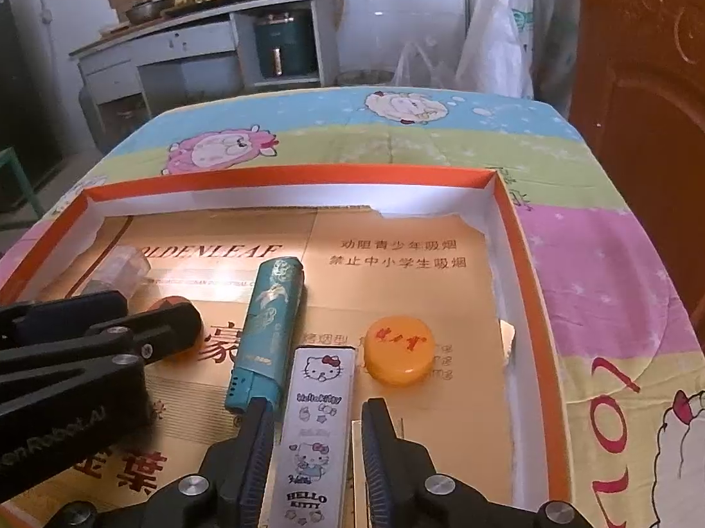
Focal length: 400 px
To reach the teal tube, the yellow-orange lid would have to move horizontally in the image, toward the left.
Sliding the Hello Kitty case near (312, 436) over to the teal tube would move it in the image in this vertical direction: up.
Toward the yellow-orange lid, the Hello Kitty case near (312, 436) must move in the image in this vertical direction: up.
